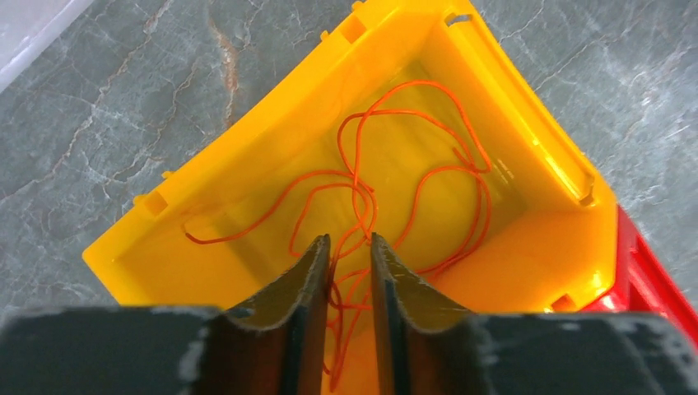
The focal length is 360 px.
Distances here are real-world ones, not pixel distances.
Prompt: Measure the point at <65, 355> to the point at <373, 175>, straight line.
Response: 16.7 cm.

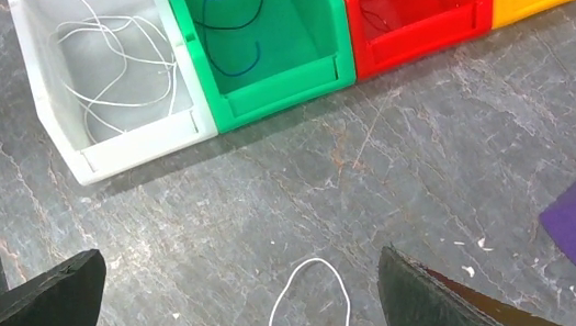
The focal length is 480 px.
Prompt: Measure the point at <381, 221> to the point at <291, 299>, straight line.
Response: 9.7 cm.

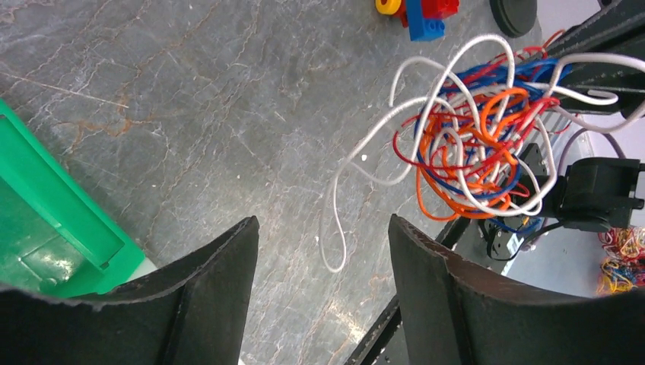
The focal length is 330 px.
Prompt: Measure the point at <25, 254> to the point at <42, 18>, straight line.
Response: 14.5 cm.

